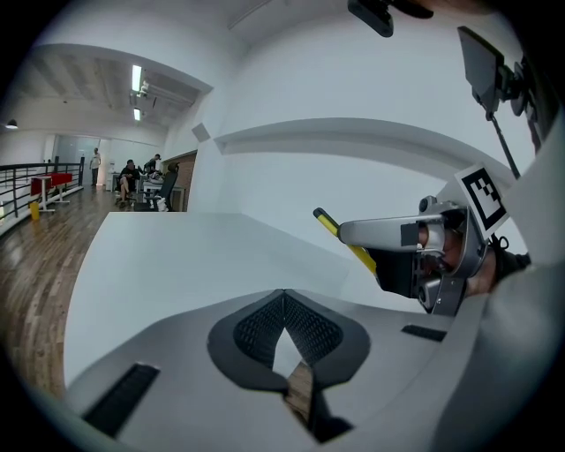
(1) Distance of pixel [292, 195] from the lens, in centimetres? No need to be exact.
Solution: 91 centimetres.
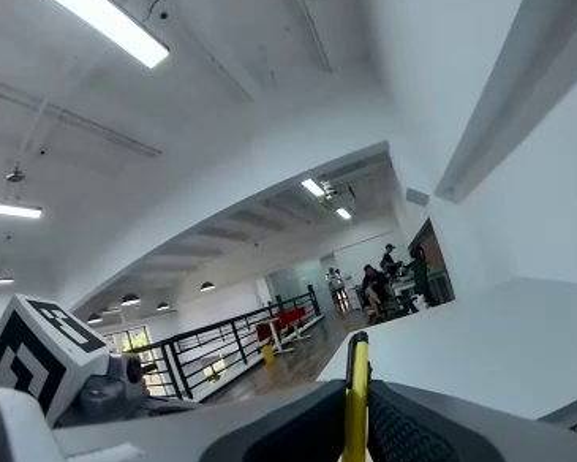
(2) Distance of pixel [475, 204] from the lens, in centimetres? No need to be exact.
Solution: 122 centimetres.
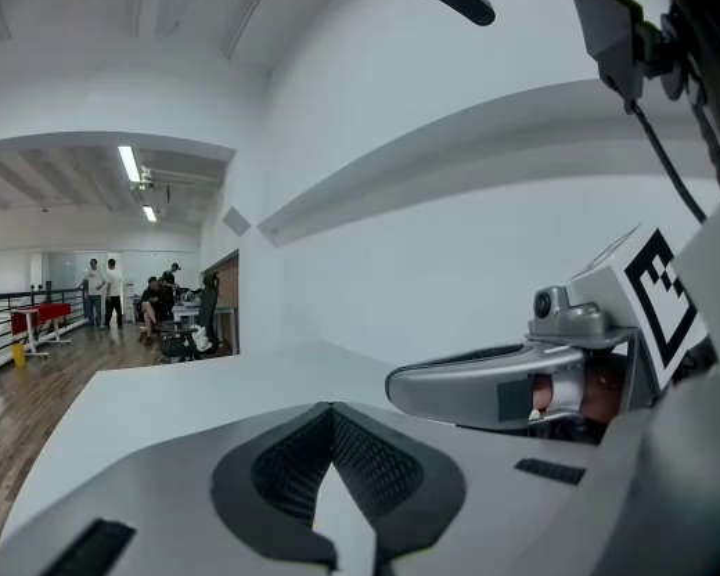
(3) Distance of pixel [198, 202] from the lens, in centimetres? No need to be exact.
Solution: 351 centimetres.
